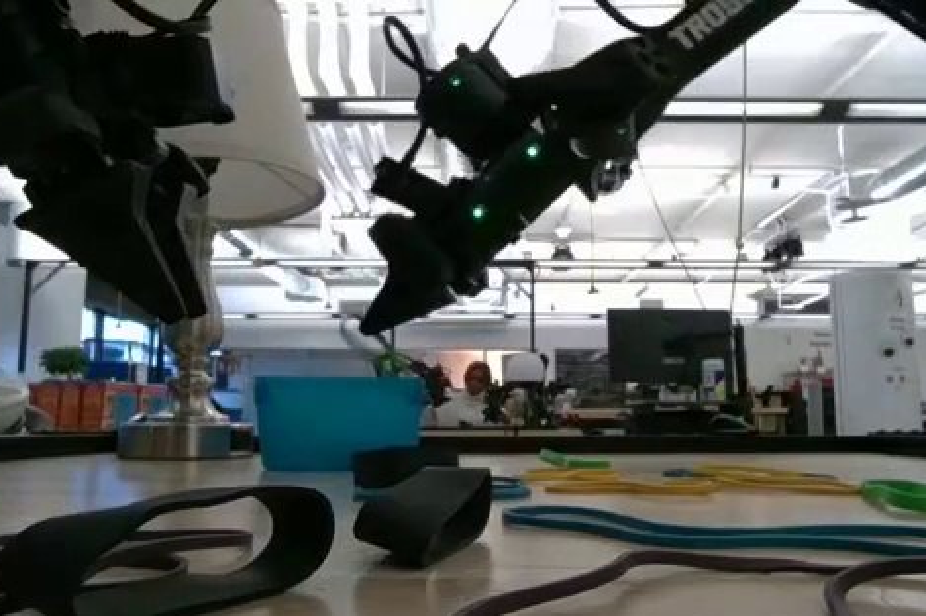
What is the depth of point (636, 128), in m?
0.49
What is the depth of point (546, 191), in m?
0.47
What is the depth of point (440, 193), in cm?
48.0
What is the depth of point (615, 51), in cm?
45.4
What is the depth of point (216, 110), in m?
0.35
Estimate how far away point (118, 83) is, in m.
0.31
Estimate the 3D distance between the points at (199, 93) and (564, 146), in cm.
25.4
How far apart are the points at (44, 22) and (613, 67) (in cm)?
33.4
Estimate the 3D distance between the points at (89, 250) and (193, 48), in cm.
11.0
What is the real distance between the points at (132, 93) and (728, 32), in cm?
38.7
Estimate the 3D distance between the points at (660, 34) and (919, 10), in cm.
18.6
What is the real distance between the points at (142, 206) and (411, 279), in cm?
16.1
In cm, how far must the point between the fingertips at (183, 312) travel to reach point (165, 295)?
2.4
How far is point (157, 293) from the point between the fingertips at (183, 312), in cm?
2.6
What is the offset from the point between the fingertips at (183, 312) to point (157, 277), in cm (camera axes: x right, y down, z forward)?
-0.1, -1.6, -2.7
